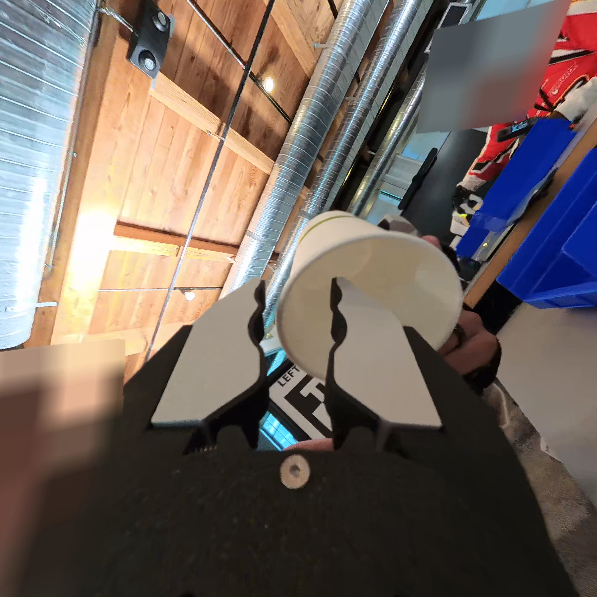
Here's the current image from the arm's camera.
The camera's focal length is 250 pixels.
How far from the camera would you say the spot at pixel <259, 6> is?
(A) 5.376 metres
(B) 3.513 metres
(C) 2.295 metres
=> (C)
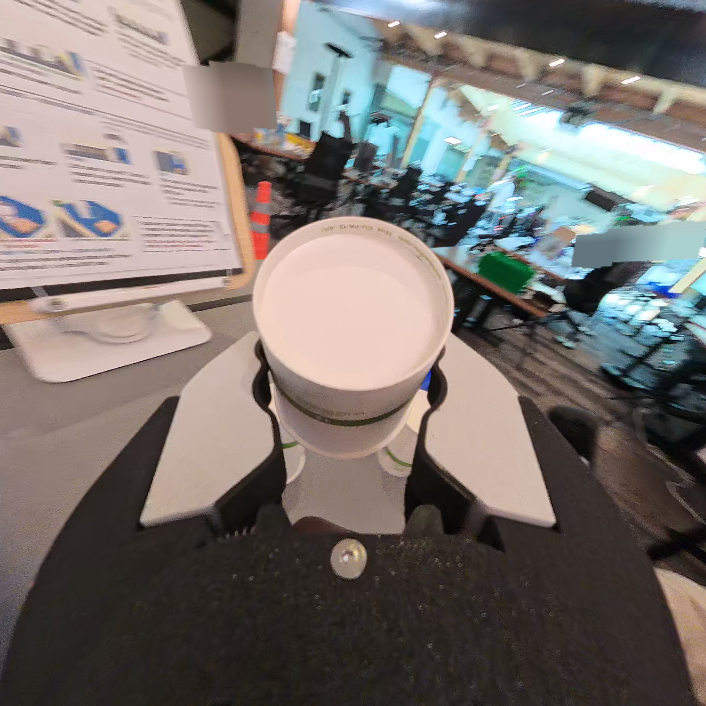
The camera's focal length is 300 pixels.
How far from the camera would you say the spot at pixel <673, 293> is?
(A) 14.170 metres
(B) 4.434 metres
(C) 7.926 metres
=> (B)
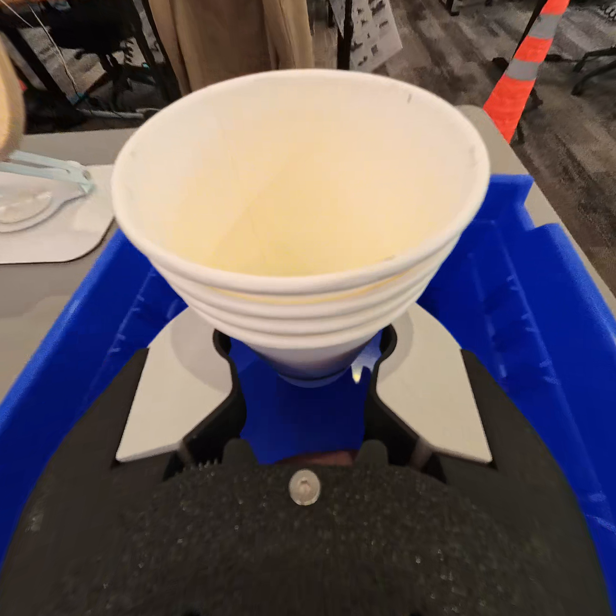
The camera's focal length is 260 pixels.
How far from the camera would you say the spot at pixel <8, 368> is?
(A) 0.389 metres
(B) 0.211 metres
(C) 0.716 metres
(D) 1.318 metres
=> (B)
